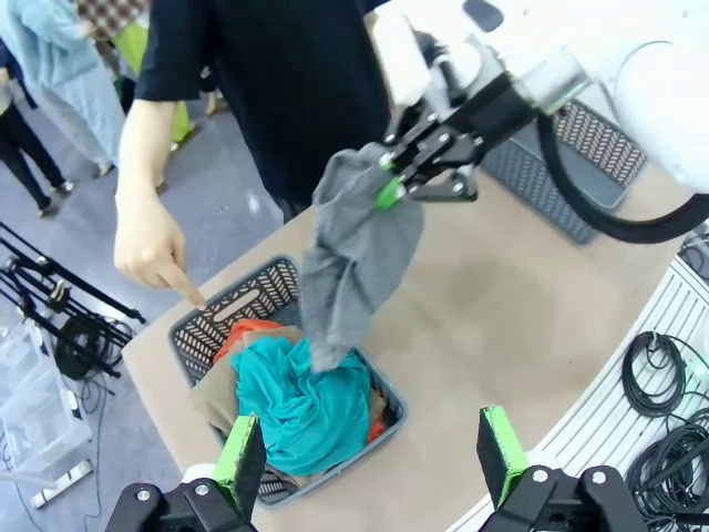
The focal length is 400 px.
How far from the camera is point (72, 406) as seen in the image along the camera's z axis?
1423 mm

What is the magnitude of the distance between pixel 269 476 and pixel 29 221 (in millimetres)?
2890

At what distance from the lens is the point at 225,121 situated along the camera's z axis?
2270 millimetres

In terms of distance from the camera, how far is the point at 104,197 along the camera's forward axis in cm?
213.5

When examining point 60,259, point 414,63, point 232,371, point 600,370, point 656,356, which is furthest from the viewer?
point 60,259

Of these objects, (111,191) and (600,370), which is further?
(111,191)

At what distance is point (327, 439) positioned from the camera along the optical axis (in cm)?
46.9

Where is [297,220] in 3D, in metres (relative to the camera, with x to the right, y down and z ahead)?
(-0.123, -0.128, 0.765)

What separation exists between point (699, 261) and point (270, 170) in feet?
6.38

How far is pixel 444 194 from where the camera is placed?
1.030 feet

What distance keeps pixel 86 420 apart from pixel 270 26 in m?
1.83

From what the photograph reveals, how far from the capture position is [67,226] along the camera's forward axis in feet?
6.82

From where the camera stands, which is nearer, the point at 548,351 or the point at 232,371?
the point at 232,371

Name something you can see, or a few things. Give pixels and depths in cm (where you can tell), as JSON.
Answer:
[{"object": "orange-red garment", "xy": [242, 328]}, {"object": "tan-beige garment", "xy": [214, 390], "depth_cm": 47.5}]

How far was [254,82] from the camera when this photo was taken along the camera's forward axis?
625 millimetres

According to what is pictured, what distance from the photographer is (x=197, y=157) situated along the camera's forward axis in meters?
2.15

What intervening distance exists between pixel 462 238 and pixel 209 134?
6.804ft

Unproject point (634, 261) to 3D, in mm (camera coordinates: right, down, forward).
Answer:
(528, -48, 647)
